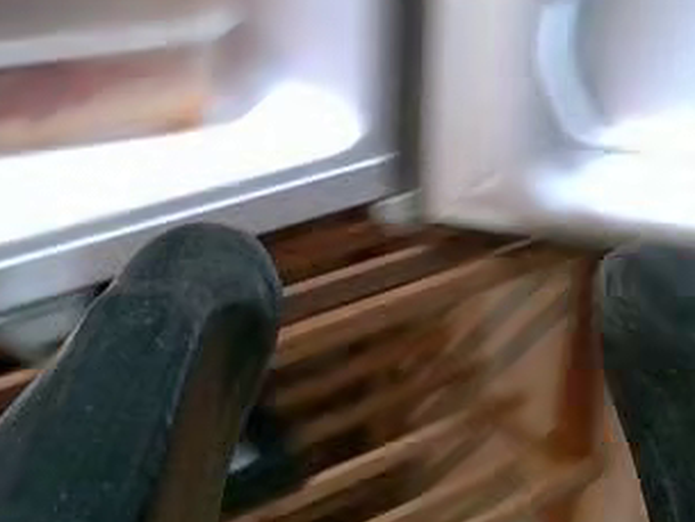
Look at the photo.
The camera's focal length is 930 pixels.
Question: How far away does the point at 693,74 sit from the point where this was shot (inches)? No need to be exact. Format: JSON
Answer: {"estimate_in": 12}

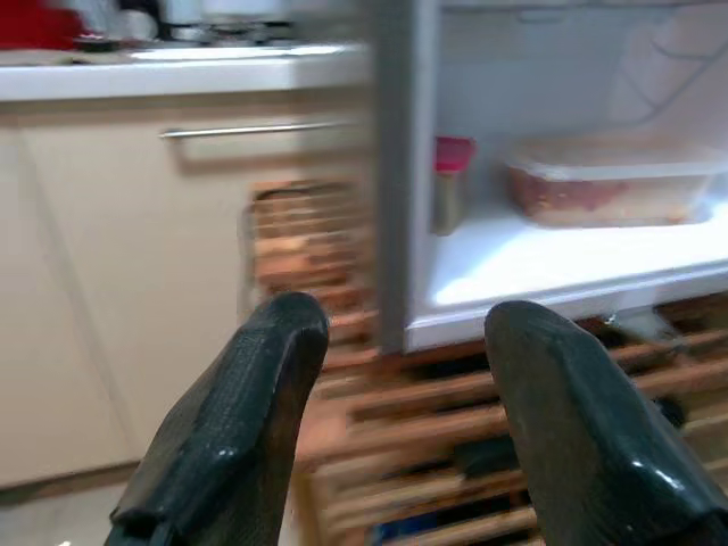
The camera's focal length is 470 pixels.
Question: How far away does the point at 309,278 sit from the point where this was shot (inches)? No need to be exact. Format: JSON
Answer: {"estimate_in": 16}

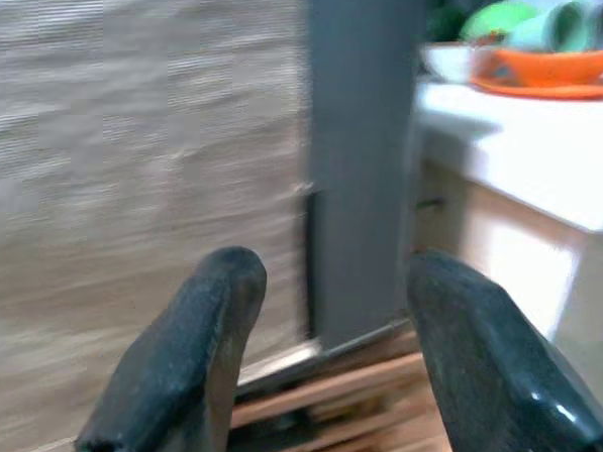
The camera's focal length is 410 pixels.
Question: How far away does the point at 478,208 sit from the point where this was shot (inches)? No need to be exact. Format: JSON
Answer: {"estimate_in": 16}

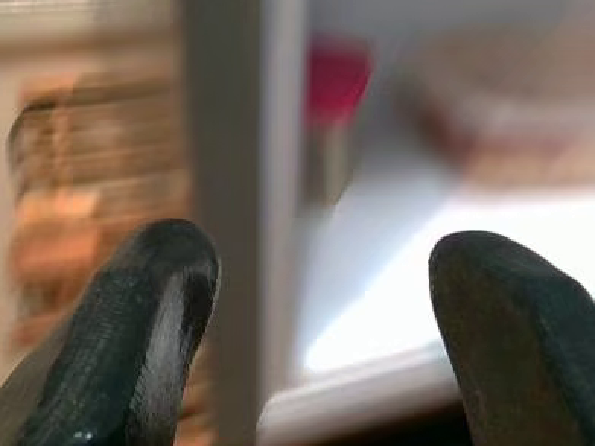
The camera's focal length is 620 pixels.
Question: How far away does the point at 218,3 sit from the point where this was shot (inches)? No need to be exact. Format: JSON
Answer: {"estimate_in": 6}

